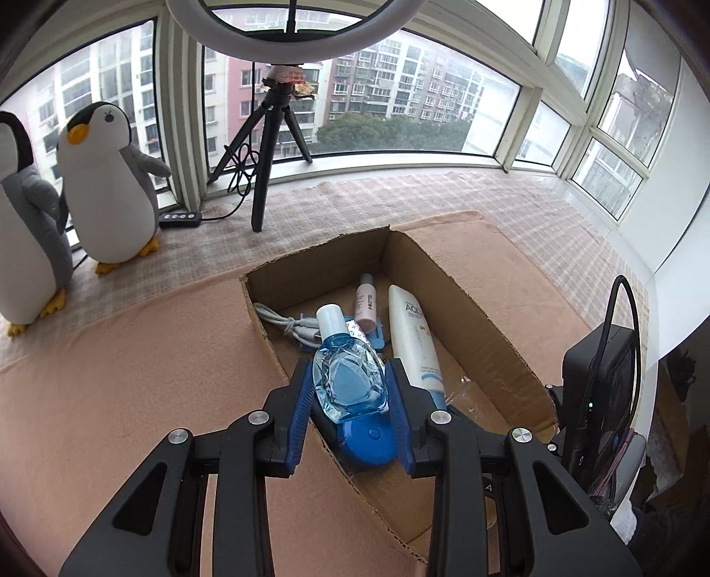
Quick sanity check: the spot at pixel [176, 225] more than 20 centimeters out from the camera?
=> Yep
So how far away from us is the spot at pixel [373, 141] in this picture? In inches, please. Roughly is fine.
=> About 20 inches
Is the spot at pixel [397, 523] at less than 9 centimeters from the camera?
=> Nope
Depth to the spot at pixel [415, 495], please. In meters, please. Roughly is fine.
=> About 0.17 meters
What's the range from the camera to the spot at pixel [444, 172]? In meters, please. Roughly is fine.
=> About 0.58 meters
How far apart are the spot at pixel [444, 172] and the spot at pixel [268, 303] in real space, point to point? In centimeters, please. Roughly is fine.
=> About 55 centimeters
